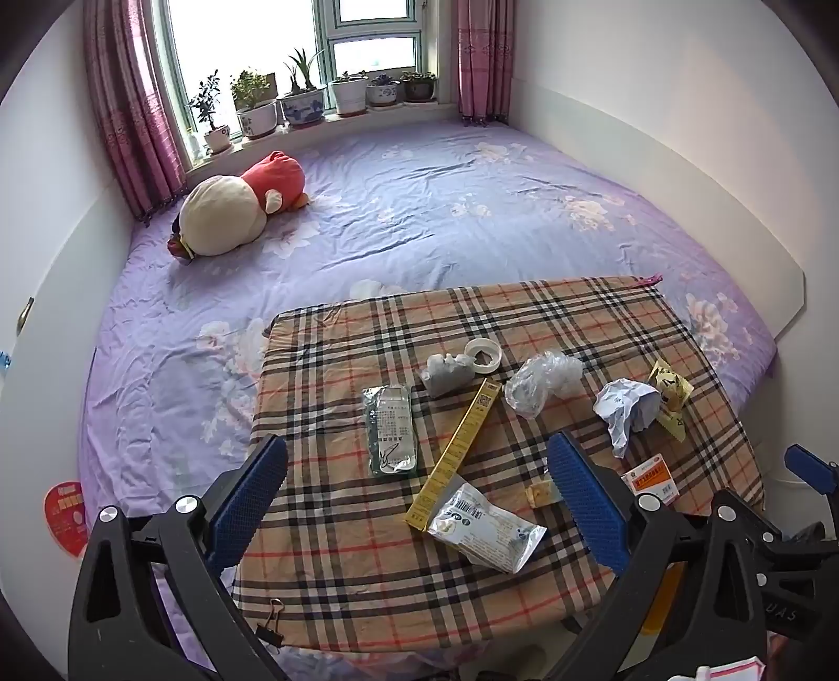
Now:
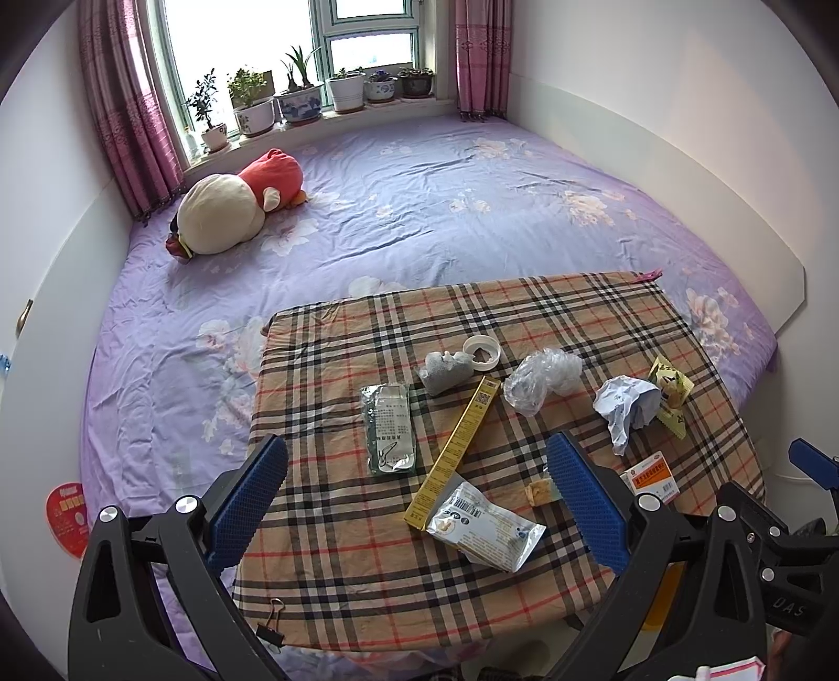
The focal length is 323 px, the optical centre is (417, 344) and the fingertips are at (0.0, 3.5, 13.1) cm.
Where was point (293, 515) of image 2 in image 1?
[294, 515]
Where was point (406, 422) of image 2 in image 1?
[407, 423]
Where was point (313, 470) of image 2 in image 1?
[314, 470]
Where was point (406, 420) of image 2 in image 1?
[407, 422]
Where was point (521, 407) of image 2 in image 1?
[522, 410]
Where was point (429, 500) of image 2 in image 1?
[429, 501]
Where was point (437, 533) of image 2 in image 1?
[437, 533]
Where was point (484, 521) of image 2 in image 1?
[485, 522]
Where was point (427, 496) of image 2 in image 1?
[428, 497]
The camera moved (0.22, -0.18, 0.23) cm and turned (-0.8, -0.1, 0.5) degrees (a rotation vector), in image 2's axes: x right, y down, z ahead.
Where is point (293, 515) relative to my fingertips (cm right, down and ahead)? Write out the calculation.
Same point in image 1: (294, 515)
Lens distortion: too large to triangulate
Depth by eye ≈ 23.4 cm
Right of the camera ≈ -10.6 cm
Down from the camera ≈ 14.6 cm
From the fingertips = (right, down, depth) − fingertips = (-10.6, 14.6, 23.4) − (0.0, 3.5, 13.1) = (-10.6, 11.1, 10.3) cm
Between the fingers? no
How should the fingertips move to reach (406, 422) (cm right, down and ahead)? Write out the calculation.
Same point in image 1: (407, 423)
Lens distortion: small
Corrected for the turn = (407, 423) rotated by (0.8, 0.1, -0.5) degrees = (408, 418)
Disparity in y = 418 − 422 = -4 px, too small to triangulate
Depth by eye ≈ 28.6 cm
Right of the camera = (x − centre x) × depth ÷ focal length = (406 − 417) × 28.6 ÷ 323 = -1.0 cm
Down from the camera = (y − centre y) × depth ÷ focal length = (422 − 344) × 28.6 ÷ 323 = 6.9 cm
From the fingertips = (right, down, depth) − fingertips = (-1.0, 6.9, 28.6) − (0.0, 3.5, 13.1) = (-1.0, 3.4, 15.5) cm
Between the fingers? no
